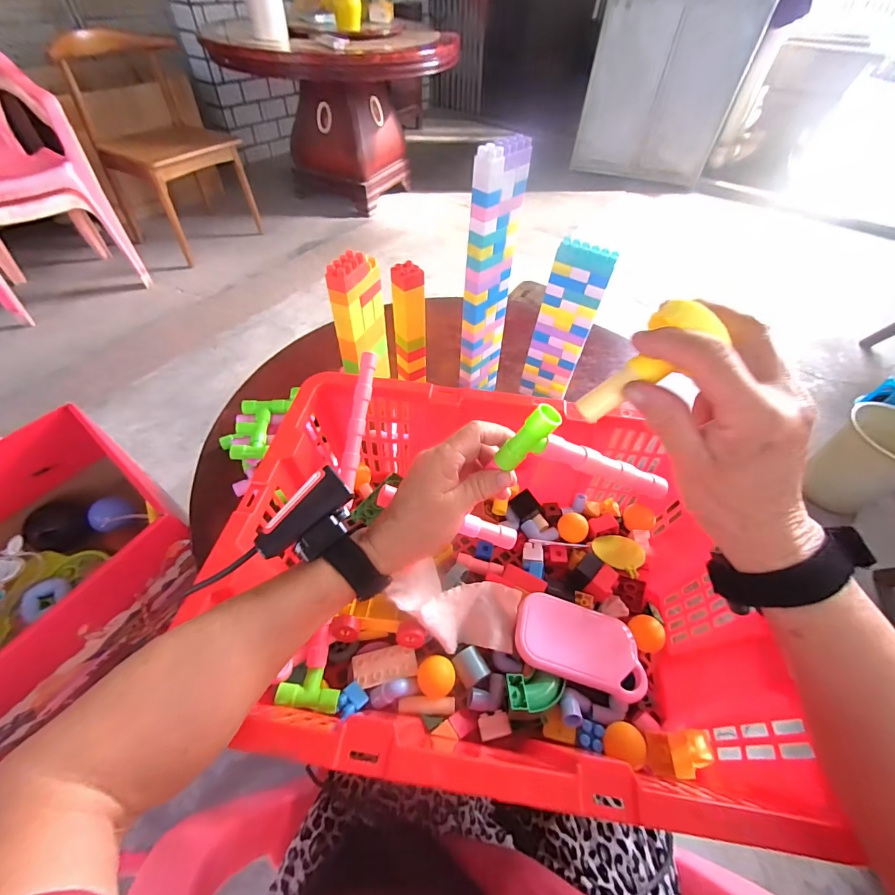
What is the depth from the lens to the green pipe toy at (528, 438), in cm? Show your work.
Opposite edges: (556, 410), (501, 470)
Actual size parallel to the image plane ≈ 5.9 cm
Apparent size = √((556 - 501)² + (470 - 410)²) = 81 px
Focal length ≈ 410 px
Distance from the camera = focal length · actual size / apparent size = 410 · 5.9 / 81 = 29.9 cm
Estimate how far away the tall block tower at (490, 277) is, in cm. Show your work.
Opposite edges: (505, 136), (470, 387)
Actual size parallel to the image plane ≈ 34.3 cm
Apparent size = √((505 - 470)² + (387 - 136)²) = 253 px
Distance from the camera = focal length · actual size / apparent size = 410 · 34.3 / 253 = 55.6 cm
